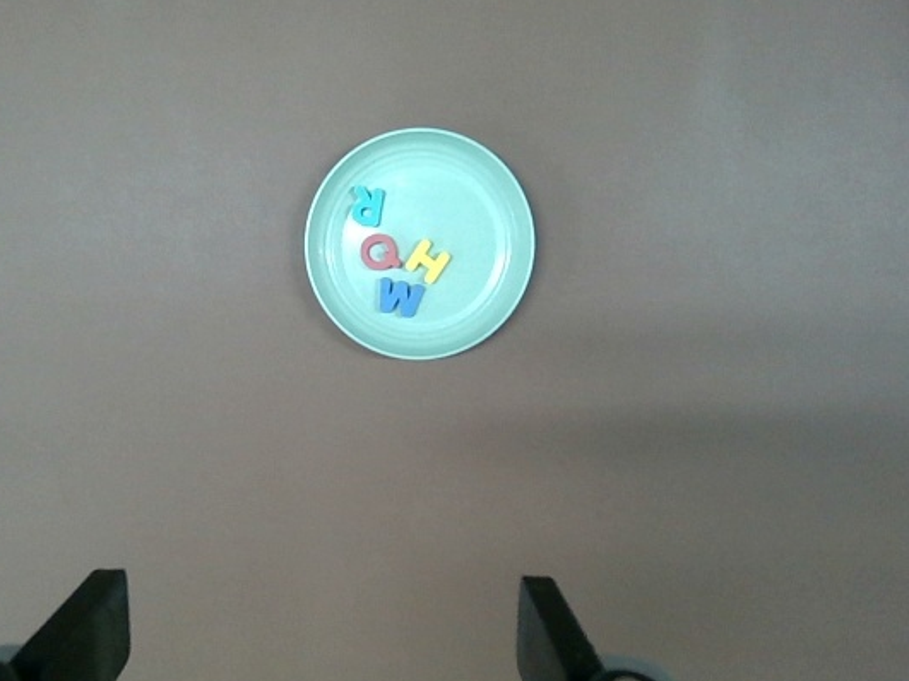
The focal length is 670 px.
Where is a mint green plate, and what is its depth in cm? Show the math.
Location: (454, 195)
Edge pixels: (419, 129), (419, 358)
Apparent span = 358 - 129 = 229 px
True span ≈ 19.9 cm
Distance = focal length * true span / apparent span = 670 * 19.9 / 229 = 58.2 cm
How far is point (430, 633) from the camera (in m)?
0.66
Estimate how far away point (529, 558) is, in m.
0.64
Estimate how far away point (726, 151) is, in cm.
57.6
